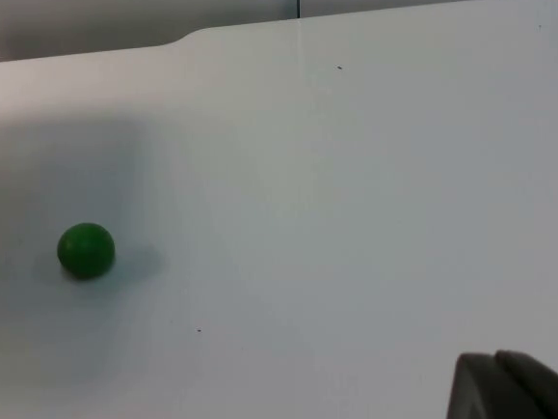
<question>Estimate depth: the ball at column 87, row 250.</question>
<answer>45.4cm</answer>
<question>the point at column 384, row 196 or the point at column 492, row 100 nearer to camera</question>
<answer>The point at column 384, row 196</answer>
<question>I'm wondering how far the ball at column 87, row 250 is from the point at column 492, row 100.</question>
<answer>42.5cm</answer>
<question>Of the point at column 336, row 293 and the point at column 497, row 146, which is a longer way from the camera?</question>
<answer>The point at column 497, row 146</answer>
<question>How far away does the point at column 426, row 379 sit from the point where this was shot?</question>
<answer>40.1cm</answer>
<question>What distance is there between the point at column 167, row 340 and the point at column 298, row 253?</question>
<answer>12.8cm</answer>
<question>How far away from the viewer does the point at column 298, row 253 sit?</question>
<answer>48.6cm</answer>
